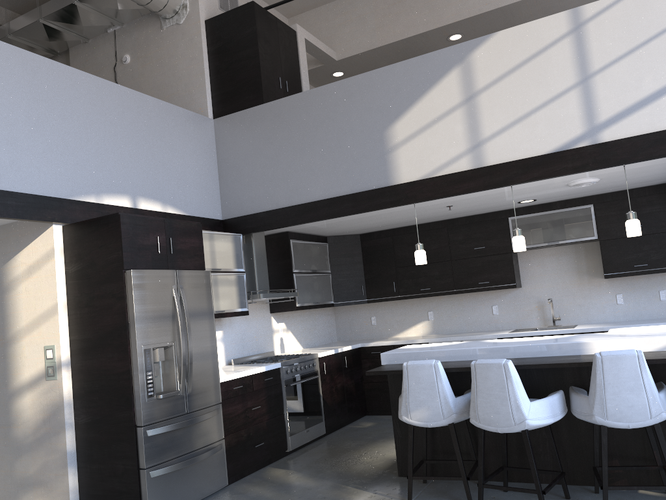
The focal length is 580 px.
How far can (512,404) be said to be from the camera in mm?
3435

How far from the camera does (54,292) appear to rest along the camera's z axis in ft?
14.1

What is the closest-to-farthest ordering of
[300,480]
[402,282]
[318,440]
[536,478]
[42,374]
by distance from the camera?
[536,478] → [42,374] → [300,480] → [318,440] → [402,282]

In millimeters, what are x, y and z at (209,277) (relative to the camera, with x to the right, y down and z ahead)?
(-1024, 156, 4791)

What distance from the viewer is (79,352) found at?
4.27 meters

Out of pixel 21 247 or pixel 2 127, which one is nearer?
pixel 2 127

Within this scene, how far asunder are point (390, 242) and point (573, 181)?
258 cm

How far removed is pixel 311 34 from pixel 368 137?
2483mm

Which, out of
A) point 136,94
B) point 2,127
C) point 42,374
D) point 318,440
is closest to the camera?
point 2,127

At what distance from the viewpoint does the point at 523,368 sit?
3704 millimetres

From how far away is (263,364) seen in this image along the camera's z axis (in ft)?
18.0

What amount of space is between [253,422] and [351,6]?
547cm

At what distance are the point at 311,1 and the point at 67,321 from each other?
5396 millimetres

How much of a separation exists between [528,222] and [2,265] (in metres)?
5.26

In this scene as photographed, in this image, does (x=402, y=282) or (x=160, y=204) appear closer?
(x=160, y=204)

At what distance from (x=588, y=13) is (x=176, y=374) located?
4.20 meters

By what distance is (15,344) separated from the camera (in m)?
4.51

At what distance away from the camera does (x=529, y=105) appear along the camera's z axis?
4.67 meters

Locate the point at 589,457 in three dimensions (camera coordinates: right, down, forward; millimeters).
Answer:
(1720, 1329, 3865)

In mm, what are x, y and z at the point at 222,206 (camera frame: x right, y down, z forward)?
(-1176, -553, 6117)

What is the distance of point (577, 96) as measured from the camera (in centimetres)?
450

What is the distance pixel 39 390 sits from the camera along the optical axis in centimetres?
436

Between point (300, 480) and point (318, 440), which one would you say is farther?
point (318, 440)
